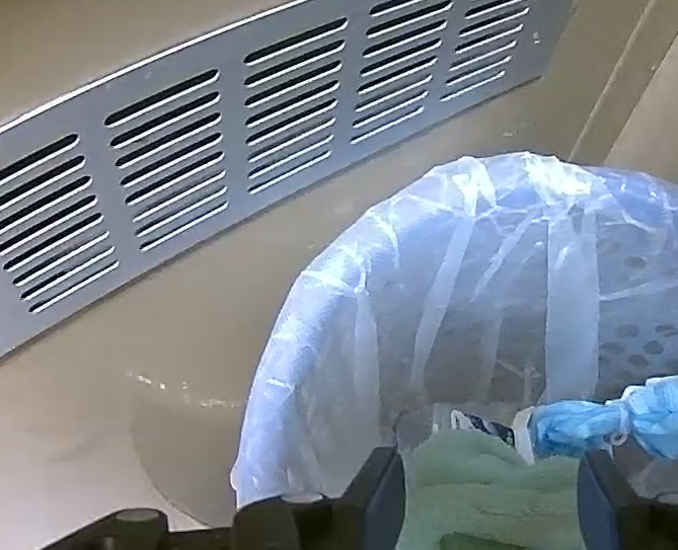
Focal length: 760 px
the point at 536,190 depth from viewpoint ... 0.276 m
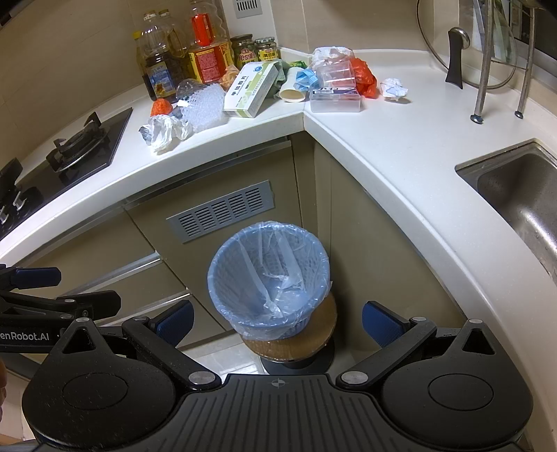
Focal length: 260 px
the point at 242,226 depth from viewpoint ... 0.587 m
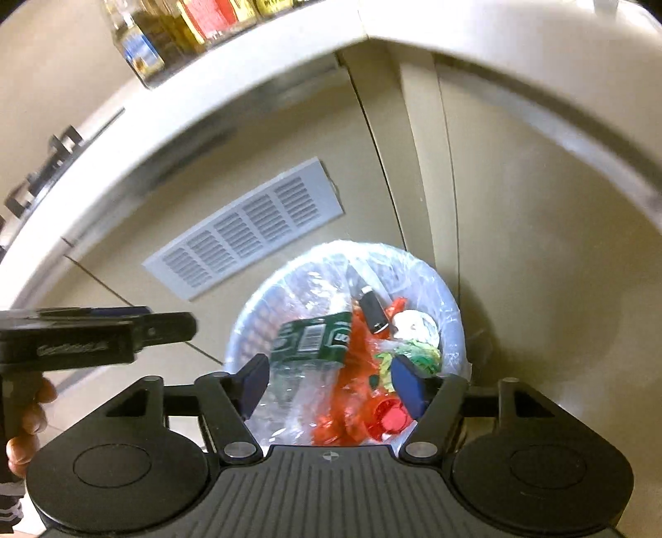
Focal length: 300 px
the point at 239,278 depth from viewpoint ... 0.370 m
